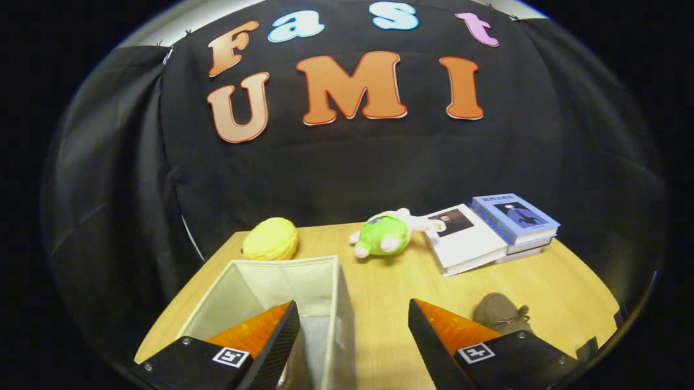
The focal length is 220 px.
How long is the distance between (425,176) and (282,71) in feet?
2.26

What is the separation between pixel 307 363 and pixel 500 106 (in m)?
1.04

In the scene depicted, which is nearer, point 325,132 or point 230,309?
point 230,309

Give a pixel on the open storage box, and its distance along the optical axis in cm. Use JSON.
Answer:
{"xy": [281, 285], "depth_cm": 31.1}

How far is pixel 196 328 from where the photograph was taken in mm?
168

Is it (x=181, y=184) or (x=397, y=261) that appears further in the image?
(x=181, y=184)

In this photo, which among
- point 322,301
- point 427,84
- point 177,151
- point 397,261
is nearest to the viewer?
point 322,301

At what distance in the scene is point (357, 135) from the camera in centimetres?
71.2

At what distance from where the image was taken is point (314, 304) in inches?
12.78

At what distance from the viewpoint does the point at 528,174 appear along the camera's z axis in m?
0.69

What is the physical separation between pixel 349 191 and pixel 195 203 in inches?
28.46

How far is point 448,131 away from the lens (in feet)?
2.23

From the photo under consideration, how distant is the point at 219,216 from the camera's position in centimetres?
86.4

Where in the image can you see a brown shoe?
[294,381]

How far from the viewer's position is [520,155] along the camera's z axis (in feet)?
2.20

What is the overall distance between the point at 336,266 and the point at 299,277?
7.4cm

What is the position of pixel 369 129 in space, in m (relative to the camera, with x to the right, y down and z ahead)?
(0.073, -0.257, 0.703)

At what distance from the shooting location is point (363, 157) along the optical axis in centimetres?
73.9

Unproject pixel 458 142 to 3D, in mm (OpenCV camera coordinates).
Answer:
(399, -227, 689)
